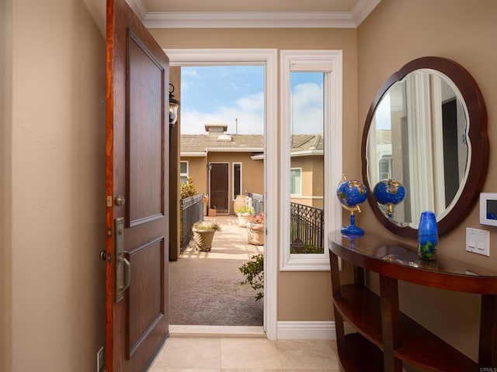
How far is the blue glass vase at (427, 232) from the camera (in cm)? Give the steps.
Edge pixels: (427, 210), (427, 259)
True size ≈ 23.9 cm
Apparent size = 259 − 210 = 49 px
Focal length ≈ 290 px
Depth = focal length × true size / apparent size = 290 × 23.9 / 49 = 141.4 cm
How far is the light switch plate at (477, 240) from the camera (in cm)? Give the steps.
Edge pixels: (477, 228), (477, 254)
True size ≈ 12.0 cm
Apparent size = 254 − 228 = 26 px
Depth = focal length × true size / apparent size = 290 × 12.0 / 26 = 133.8 cm
